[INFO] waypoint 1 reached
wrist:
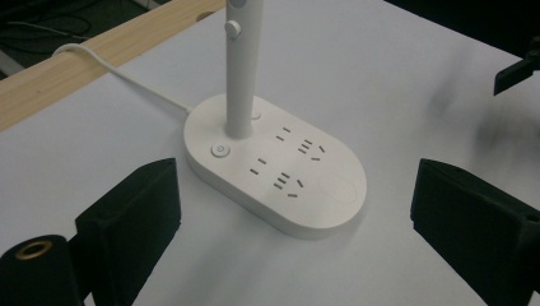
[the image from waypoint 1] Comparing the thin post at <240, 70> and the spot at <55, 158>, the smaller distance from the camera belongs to the thin post at <240, 70>.
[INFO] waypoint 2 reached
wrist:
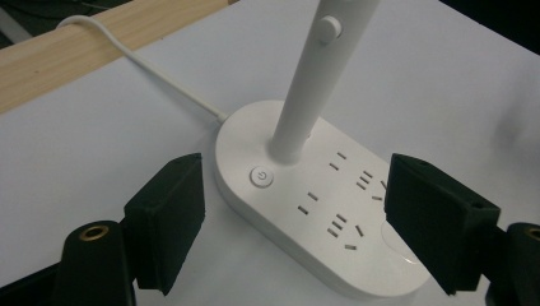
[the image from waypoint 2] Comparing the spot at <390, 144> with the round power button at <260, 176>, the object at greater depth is the spot at <390, 144>.
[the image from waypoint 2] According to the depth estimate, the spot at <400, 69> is 13.1 inches from the camera.
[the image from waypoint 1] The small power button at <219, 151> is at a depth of 9.6 inches.
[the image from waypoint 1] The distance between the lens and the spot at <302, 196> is 9.1 inches.
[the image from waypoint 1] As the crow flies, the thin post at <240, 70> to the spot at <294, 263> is 6.3 inches.
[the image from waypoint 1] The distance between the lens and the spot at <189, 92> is 12.6 inches.
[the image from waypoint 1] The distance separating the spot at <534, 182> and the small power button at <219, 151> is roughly 13.8 inches.
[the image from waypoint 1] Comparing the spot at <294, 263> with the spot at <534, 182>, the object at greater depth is the spot at <534, 182>.
